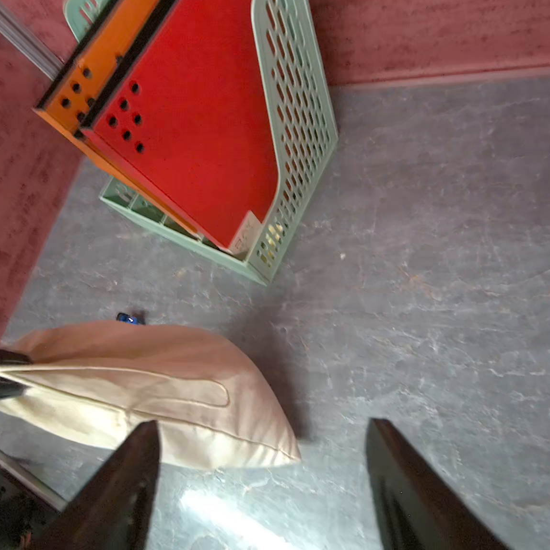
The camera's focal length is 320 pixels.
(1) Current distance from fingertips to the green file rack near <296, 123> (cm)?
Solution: 37.5
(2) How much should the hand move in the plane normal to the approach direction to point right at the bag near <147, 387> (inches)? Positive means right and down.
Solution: (-2.7, 2.7)
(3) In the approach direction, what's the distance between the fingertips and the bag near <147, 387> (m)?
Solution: 0.082
